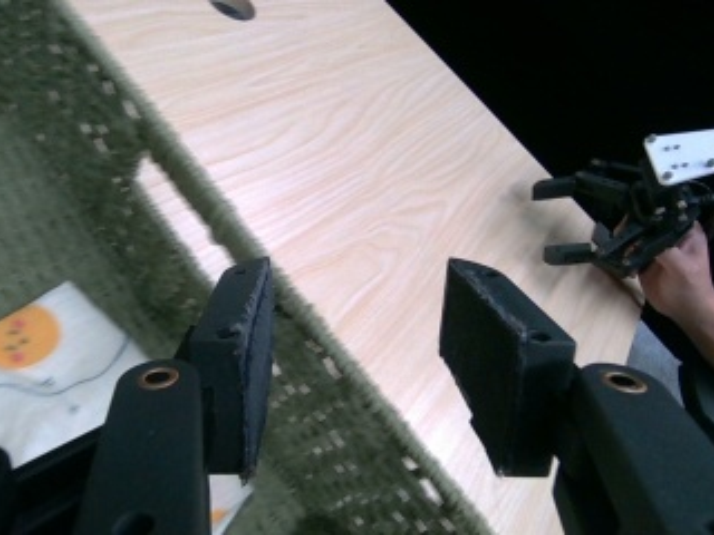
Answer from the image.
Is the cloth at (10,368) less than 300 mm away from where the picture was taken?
Yes.
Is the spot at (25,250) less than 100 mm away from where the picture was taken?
No.
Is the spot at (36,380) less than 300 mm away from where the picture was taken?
Yes.
